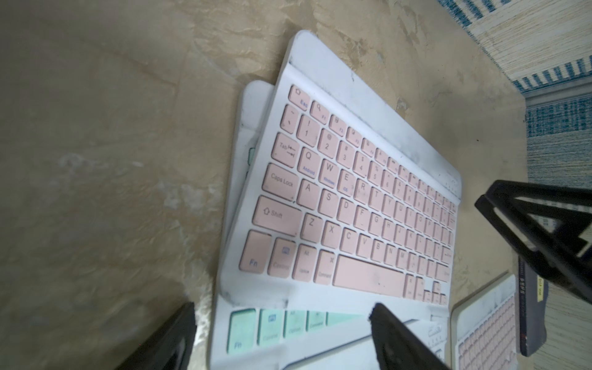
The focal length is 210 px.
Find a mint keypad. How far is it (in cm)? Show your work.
Pixel: (272, 326)
Opposite edges: (269, 345), (272, 309)
Span in pixels = √((272 − 269)² + (345 − 309)²) = 36 px
True span ≈ 1.9 cm
Distance from the camera = focal length × true span ÷ span in pixels = 210 × 1.9 ÷ 36 = 11.1 cm
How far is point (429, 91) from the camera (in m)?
0.218
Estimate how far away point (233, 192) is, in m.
0.103
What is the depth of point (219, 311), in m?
0.097
